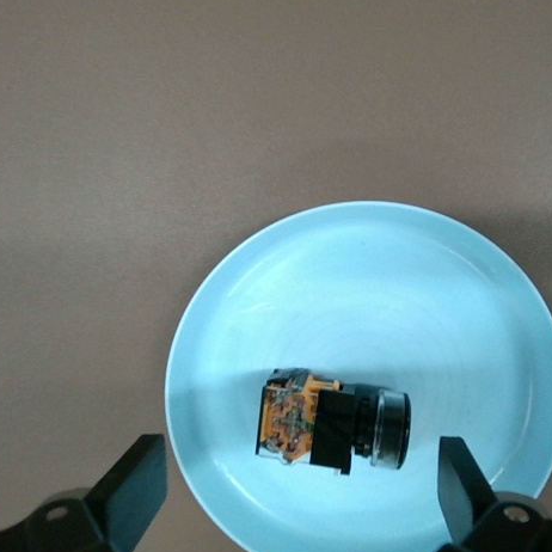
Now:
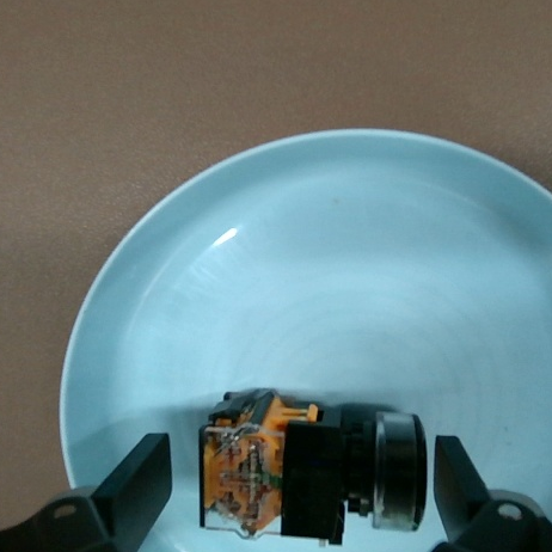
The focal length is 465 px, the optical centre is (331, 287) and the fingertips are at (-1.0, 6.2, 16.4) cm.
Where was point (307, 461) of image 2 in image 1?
[331, 415]
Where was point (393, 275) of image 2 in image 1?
[396, 295]
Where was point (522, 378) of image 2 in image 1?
[481, 370]
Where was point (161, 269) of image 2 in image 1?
[241, 280]
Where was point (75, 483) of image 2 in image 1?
[170, 423]
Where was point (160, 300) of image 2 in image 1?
[237, 301]
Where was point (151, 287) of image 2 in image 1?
[232, 292]
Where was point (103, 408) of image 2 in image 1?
[191, 374]
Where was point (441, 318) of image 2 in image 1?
[427, 327]
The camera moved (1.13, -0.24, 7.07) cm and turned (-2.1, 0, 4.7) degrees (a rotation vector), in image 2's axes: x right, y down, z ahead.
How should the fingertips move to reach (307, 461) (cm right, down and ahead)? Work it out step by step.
In image 1: (331, 415)
Lens distortion: small
Without the rotation = (331, 415) rotated by (2.1, 0, -4.7) degrees = (341, 396)
Shift in y = 396 - 461 = -65 px
Pixels from centre = 396 - 287 = 109 px
Depth = (focal length * move down - pixels from centre * move ahead) / shift = (465 * (-0.24) - 109 * 7.07) / (-65) = (-111.6 - 770.63) / (-65) = -882.23 / (-65) = 13.6 cm
Right of the camera = (x - centre x) * depth / focal length = (307 - 331) * 13.6 / 465 = -0.7 cm
Down from the camera = (y - centre y) * depth / focal length = (461 - 287) * 13.6 / 465 = 5.1 cm
From the fingertips = (right, down, depth) - fingertips = (-0.7, 5.1, 13.6) - (-1.0, 6.2, 16.4) = (0.3, -1.1, -2.8) cm
Between the fingers? maybe
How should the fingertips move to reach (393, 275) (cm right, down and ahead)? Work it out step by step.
In image 1: (396, 295)
Lens distortion: small
Without the rotation = (396, 295) rotated by (2.1, 0, -4.7) degrees = (396, 273)
Shift in x = 396 - 393 = 3 px, too small to triangulate
Depth by eye ≈ 15.0 cm
Right of the camera = (x - centre x) * depth / focal length = (393 - 331) * 15.0 / 465 = 2.0 cm
Down from the camera = (y - centre y) * depth / focal length = (275 - 287) * 15.0 / 465 = -0.4 cm
From the fingertips = (right, down, depth) - fingertips = (2.0, -0.4, 15.0) - (-1.0, 6.2, 16.4) = (3.0, -6.6, -1.4) cm
Between the fingers? no
